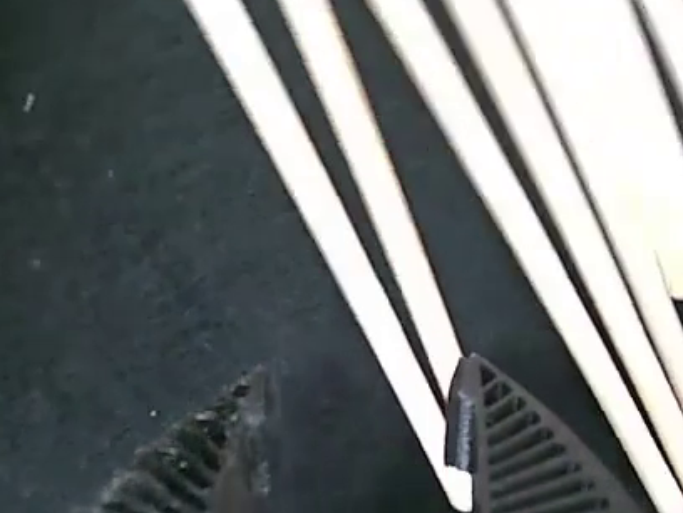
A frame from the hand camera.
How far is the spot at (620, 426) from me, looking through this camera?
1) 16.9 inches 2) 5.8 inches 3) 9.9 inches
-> 2) 5.8 inches
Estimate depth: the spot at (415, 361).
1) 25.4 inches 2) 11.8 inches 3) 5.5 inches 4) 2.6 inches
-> 3) 5.5 inches
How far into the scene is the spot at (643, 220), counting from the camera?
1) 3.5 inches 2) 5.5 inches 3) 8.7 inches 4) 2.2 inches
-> 2) 5.5 inches
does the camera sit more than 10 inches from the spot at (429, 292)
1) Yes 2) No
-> 2) No
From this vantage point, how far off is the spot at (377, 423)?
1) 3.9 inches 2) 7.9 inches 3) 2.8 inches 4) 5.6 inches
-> 4) 5.6 inches
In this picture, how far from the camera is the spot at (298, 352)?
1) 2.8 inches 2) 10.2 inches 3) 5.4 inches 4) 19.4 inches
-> 3) 5.4 inches
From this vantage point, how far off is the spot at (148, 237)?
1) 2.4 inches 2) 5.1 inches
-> 2) 5.1 inches
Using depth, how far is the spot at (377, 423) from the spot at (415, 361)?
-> 0.5 inches.
